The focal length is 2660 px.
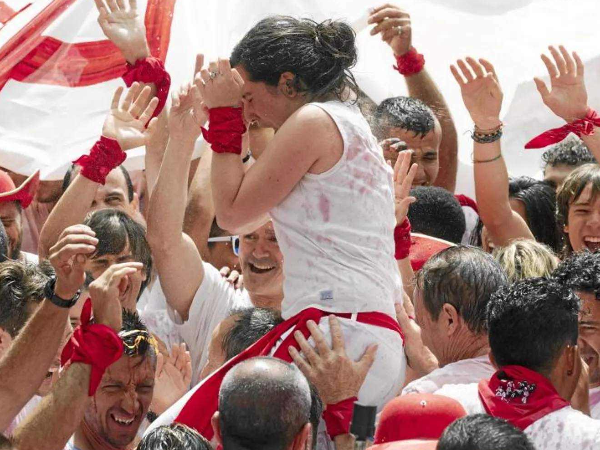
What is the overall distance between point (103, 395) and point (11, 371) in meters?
0.96

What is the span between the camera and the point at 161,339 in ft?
42.0

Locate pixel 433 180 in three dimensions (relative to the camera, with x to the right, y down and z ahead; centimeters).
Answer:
(74, -25, 1489)

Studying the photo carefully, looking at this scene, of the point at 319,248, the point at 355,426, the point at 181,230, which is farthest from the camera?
the point at 181,230

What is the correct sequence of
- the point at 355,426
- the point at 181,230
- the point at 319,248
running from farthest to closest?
the point at 181,230 > the point at 319,248 > the point at 355,426

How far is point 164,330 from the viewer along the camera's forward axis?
42.4ft

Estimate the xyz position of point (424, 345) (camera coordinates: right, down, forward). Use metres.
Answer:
(0.50, 0.48, 10.67)

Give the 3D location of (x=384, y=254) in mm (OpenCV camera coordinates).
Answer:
(309, 110, 9760)

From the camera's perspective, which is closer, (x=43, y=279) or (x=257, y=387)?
(x=257, y=387)

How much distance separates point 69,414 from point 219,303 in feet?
11.4

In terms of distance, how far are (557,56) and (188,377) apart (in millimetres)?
2337

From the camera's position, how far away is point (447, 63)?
663 inches

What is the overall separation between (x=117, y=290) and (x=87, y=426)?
3.69 ft

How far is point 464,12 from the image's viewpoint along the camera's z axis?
17.4 m

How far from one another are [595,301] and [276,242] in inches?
136

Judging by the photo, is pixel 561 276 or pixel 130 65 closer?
pixel 561 276

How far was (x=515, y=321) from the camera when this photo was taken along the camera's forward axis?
8770 millimetres

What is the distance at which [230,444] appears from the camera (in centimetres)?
796

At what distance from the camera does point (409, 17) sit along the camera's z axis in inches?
586

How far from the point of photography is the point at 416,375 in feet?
35.8

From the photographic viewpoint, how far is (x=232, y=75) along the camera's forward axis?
9733 millimetres

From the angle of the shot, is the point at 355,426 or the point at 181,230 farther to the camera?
the point at 181,230

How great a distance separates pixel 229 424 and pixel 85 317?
1869mm
